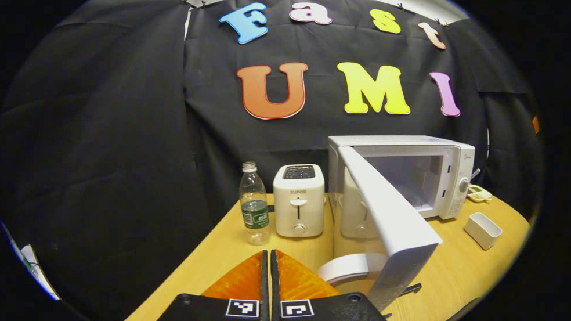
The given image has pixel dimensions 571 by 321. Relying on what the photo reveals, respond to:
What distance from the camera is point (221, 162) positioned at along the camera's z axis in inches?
30.20

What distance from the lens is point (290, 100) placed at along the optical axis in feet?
2.415

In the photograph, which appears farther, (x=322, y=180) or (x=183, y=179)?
(x=183, y=179)

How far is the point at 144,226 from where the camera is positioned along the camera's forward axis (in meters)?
0.493

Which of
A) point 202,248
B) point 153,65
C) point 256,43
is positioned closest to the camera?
point 202,248

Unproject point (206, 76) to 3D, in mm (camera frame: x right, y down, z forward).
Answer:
(-342, -428, 693)

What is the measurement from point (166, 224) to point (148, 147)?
0.347 m

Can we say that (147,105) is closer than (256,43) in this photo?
Yes

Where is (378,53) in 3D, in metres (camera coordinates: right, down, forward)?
(0.469, -0.608, 0.694)

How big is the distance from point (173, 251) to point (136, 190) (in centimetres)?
33.7

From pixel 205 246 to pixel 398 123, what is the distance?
36.35 inches

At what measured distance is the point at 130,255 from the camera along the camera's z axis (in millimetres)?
409

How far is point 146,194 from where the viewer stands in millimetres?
517

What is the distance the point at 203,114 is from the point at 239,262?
654mm

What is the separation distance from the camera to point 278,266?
0.106 meters

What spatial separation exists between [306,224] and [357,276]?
11.29 inches

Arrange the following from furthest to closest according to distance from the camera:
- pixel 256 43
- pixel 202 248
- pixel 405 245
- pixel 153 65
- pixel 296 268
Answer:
pixel 256 43 > pixel 153 65 > pixel 202 248 > pixel 296 268 > pixel 405 245

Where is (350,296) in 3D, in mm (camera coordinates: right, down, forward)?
(33, 72, 61)

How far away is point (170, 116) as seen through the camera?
2.004 ft

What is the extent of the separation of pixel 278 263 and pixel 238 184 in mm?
707

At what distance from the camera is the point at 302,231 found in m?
0.389

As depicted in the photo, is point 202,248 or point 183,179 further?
point 183,179

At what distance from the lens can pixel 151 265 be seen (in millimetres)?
476
